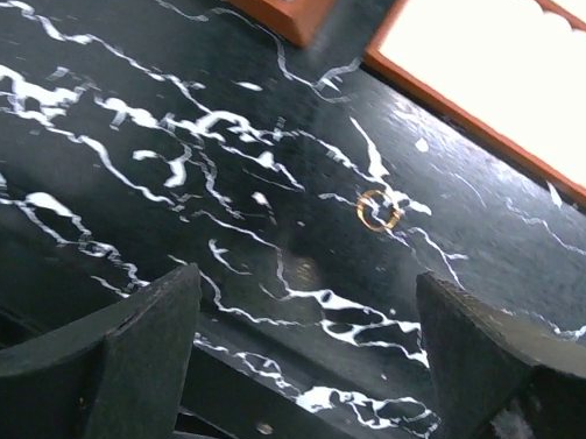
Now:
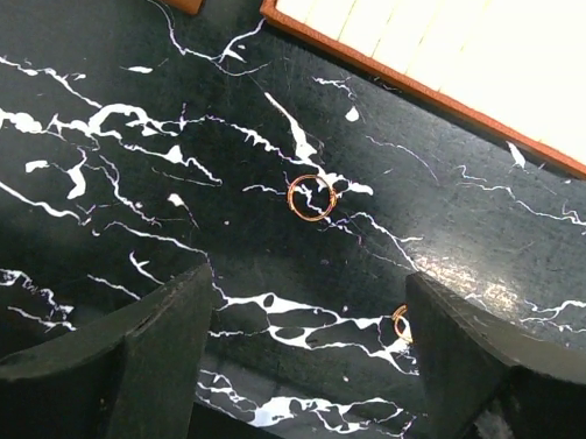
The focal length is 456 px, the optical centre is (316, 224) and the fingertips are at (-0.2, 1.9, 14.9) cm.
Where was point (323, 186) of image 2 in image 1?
[388, 202]
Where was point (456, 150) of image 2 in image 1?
[503, 184]
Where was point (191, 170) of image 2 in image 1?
[278, 175]
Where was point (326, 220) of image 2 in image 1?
[387, 231]
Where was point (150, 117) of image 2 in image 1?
[251, 126]
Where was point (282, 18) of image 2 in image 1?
[382, 59]
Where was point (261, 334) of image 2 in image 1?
[314, 326]
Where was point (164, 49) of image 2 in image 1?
[273, 72]
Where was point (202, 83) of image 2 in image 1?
[299, 103]
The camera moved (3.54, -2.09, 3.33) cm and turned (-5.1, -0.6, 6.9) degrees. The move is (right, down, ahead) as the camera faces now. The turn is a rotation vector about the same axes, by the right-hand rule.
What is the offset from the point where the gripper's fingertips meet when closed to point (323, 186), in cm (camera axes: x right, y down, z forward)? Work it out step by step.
In image 1: (388, 202)
Lens distortion: small
Without the rotation = (388, 202) rotated by (5.1, 0.6, -6.9) degrees = (388, 152)
Shift in x = 388 − 323 = 65 px
Pixels from centre = 388 − 316 = 72 px
Depth = (focal length × move right − pixels from centre × move ahead) / shift = (456 × 3.54 − 72 × 3.33) / 65 = (1614.24 − 239.76) / 65 = 1374.48 / 65 = 21.1 cm
Right of the camera = (x − centre x) × depth / focal length = (323 − 316) × 21.1 / 456 = 0.3 cm
Down from the camera = (y − centre y) × depth / focal length = (186 − 224) × 21.1 / 456 = -1.8 cm
Offset = (right, down, depth) − fingertips = (0.3, -1.8, 21.1) − (-0.2, 1.9, 14.9) = (0.5, -3.7, 6.2) cm
Would the fingertips close on that exact spot? no
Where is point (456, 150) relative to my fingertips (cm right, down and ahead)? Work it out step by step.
In image 1: (503, 184)
Lens distortion: small
Without the rotation = (503, 184) rotated by (5.1, 0.6, -6.9) degrees = (503, 119)
Shift in x = 503 − 456 = 47 px
Pixels from centre = 503 − 316 = 187 px
Depth = (focal length × move right − pixels from centre × move ahead) / shift = (456 × 3.54 − 187 × 3.33) / 47 = (1614.24 − 622.71) / 47 = 991.53 / 47 = 21.1 cm
Right of the camera = (x − centre x) × depth / focal length = (456 − 316) × 21.1 / 456 = 6.5 cm
Down from the camera = (y − centre y) × depth / focal length = (150 − 224) × 21.1 / 456 = -3.4 cm
Offset = (right, down, depth) − fingertips = (6.5, -3.4, 21.1) − (-0.2, 1.9, 14.9) = (6.7, -5.3, 6.2) cm
Would the fingertips close on that exact spot? no
